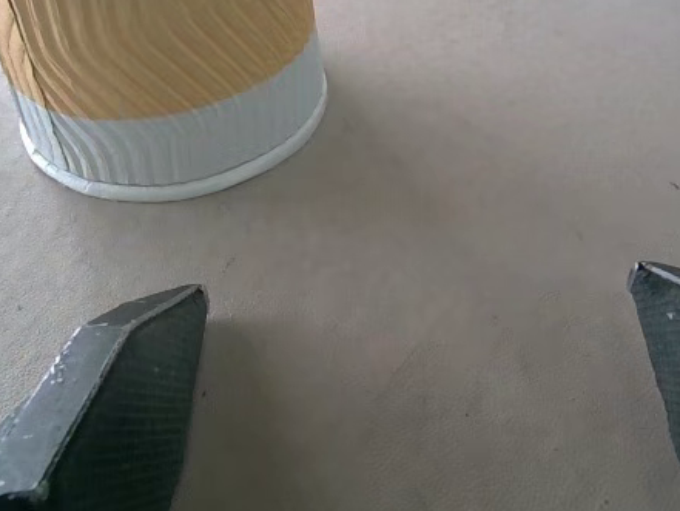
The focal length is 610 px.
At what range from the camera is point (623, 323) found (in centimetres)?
10.7

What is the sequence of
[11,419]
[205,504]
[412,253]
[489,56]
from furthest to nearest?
[489,56] > [412,253] > [205,504] > [11,419]

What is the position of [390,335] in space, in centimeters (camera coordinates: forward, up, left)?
(10.7, -1.4, -0.9)

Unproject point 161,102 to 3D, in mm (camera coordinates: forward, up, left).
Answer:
(118, 29, 34)

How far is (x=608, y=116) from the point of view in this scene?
0.147 meters

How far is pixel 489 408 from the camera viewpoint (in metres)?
0.098

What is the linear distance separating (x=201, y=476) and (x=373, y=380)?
31 millimetres

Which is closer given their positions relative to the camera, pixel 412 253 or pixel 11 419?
pixel 11 419

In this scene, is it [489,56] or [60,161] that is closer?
[60,161]

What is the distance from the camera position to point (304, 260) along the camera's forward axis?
0.390 feet

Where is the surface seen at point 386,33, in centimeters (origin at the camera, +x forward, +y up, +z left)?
(17.3, 6.3, -1.3)

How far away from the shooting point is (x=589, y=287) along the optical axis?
0.368 ft

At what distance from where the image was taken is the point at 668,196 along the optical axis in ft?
0.421

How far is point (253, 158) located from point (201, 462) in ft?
0.217

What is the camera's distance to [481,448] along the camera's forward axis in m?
0.094

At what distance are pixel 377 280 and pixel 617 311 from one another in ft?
0.146

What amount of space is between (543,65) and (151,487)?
141 millimetres

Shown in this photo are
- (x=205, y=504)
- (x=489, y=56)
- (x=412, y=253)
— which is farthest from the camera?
(x=489, y=56)

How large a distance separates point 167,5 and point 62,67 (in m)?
0.023

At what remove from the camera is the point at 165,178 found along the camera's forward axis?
0.127 m

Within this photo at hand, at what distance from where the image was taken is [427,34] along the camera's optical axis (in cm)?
17.2

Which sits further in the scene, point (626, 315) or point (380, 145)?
point (380, 145)

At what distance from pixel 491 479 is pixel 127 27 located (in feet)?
0.314
